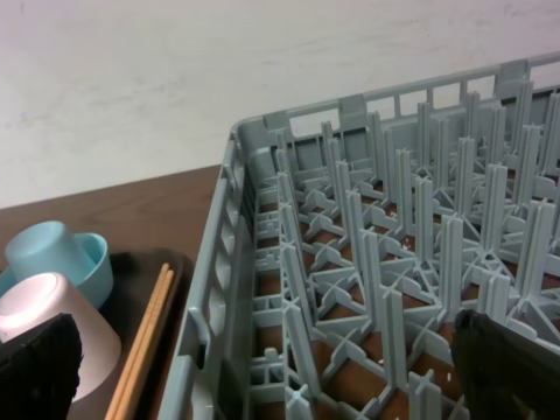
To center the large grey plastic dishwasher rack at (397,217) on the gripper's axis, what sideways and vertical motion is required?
Right 137 mm and down 94 mm.
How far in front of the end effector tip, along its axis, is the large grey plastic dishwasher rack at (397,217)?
269 mm.
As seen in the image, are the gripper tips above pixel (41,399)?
Yes.
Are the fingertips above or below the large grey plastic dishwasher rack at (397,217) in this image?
Below.
